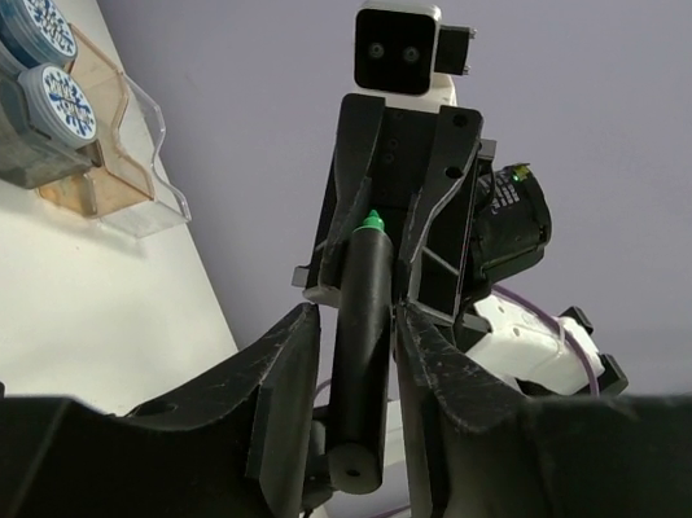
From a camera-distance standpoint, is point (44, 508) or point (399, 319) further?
point (399, 319)

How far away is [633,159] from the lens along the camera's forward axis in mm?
751

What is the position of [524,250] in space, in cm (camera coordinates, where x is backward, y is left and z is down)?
(-31.6, -11.3, -0.5)

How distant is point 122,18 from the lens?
804 mm

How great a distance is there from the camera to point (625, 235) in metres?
0.761

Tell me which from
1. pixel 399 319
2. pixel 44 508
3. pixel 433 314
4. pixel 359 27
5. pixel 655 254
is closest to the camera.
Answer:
pixel 44 508

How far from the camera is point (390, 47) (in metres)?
0.252

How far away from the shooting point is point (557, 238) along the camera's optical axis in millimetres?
771

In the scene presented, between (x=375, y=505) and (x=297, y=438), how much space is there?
2.692 ft

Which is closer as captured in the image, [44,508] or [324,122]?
[44,508]

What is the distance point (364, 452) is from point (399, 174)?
0.477 ft

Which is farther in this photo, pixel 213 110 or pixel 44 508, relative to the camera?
pixel 213 110

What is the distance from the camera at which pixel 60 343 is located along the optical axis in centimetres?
40.1

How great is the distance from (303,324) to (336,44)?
2.429 feet

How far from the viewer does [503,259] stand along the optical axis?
319 millimetres

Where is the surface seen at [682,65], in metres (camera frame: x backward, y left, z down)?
(-0.734, -0.512, -0.295)

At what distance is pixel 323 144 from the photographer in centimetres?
78.9

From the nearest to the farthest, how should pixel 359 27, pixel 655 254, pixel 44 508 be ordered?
pixel 44 508 → pixel 359 27 → pixel 655 254

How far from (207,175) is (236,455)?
2.587 ft

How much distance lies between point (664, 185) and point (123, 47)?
86.9 cm

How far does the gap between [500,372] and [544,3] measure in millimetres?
604

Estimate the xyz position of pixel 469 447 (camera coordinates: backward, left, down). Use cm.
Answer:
(-4.5, -1.1, 1.7)

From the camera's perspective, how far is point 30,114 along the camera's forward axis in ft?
1.225
